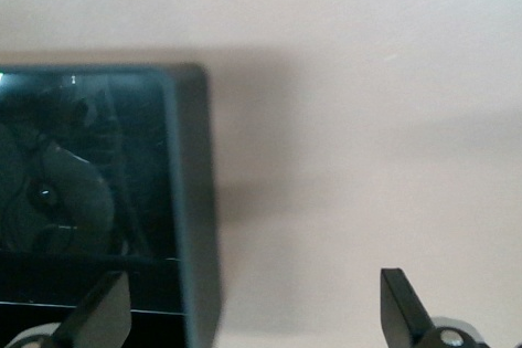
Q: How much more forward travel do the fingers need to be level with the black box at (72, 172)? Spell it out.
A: eighteen centimetres
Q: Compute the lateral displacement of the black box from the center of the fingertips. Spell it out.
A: left: sixteen centimetres
